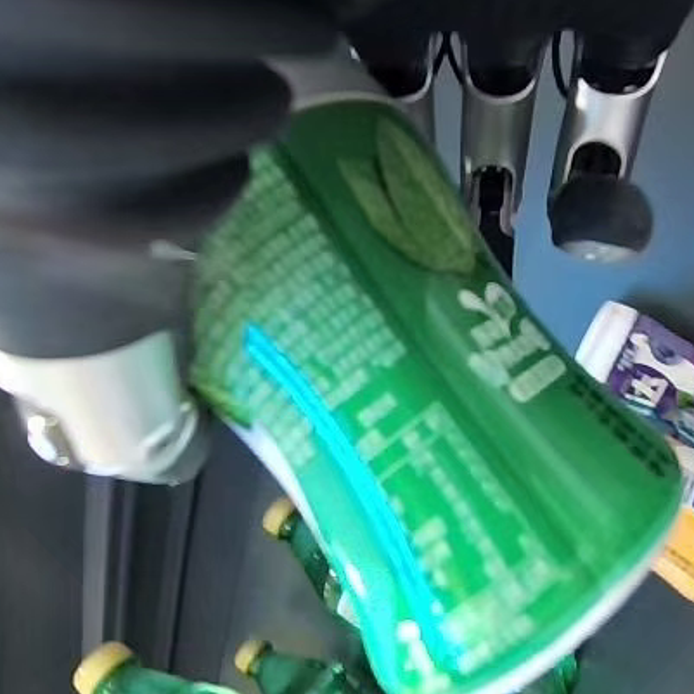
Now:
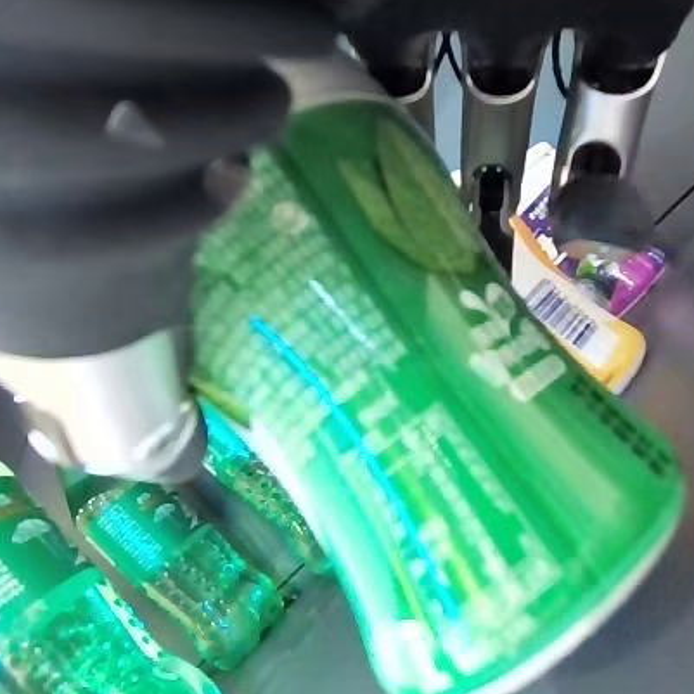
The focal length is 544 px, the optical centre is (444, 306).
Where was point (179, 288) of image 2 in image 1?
on the gripper
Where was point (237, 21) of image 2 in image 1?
on the gripper
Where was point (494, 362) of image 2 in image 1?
moved
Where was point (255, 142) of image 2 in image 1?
on the gripper
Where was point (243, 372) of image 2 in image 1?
moved
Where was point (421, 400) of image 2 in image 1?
moved
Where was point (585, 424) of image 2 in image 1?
on the gripper
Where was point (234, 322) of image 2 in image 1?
moved
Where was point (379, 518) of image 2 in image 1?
moved
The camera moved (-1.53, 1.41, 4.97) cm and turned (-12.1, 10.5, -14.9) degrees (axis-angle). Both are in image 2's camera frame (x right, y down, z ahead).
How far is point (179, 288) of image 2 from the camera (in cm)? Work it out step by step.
Match in image 1: it moves with the camera, so can't triangulate
Depth by eye ~ 6.5 cm
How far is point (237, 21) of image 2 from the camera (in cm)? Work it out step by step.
Match in image 1: it moves with the camera, so can't triangulate
Depth by eye ~ 4.8 cm
